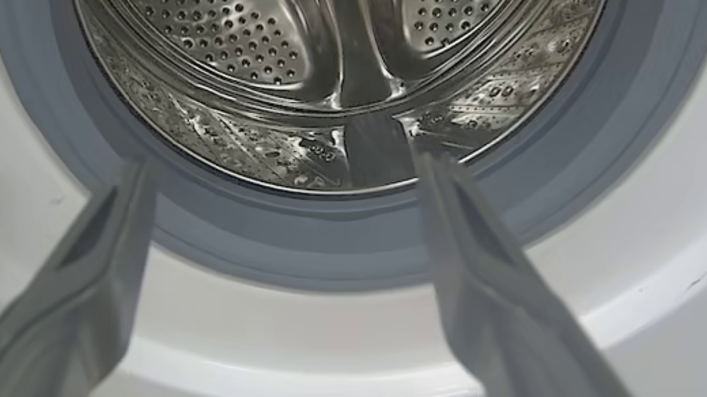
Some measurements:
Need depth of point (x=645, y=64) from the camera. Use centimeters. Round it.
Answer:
around 33cm
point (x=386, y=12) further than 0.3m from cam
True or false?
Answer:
true
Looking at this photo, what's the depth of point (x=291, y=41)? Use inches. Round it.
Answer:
around 28in
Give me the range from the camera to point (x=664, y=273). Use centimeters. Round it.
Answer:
around 40cm
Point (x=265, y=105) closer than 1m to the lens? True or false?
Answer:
true
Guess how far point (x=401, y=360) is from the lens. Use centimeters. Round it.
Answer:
around 44cm
